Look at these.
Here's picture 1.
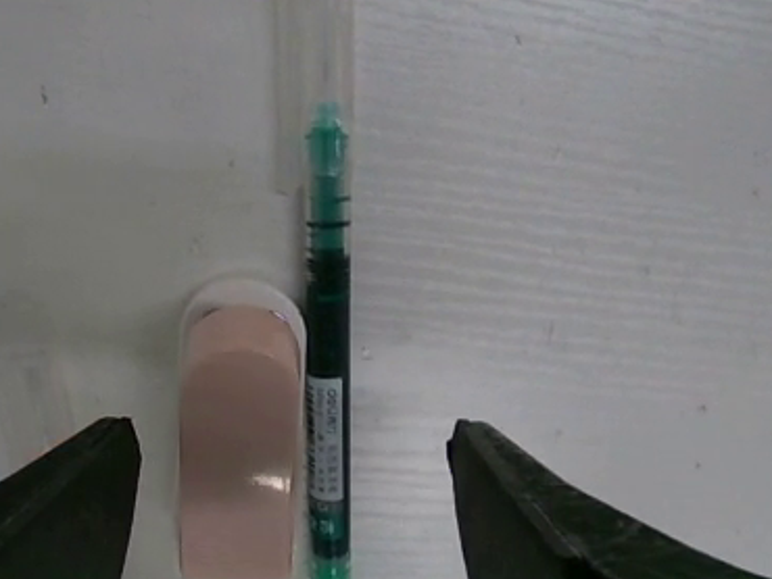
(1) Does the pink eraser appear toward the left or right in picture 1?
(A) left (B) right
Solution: A
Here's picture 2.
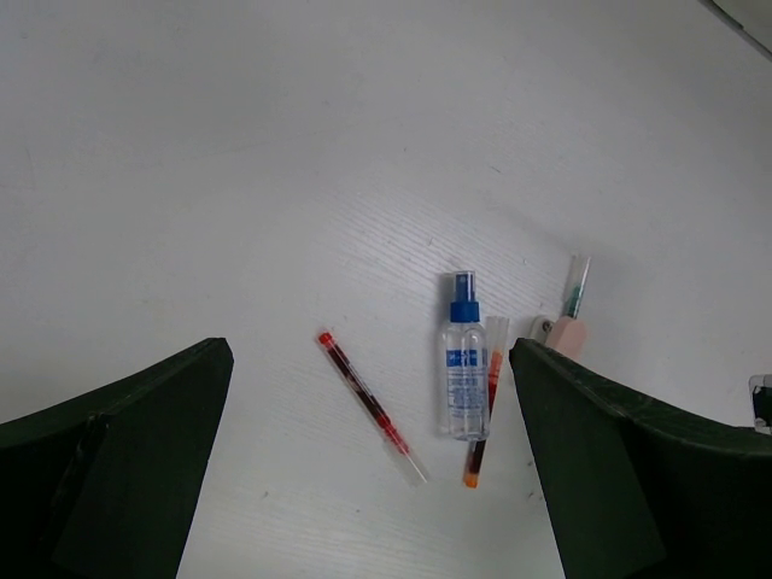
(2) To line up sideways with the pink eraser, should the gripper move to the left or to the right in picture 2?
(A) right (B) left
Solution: A
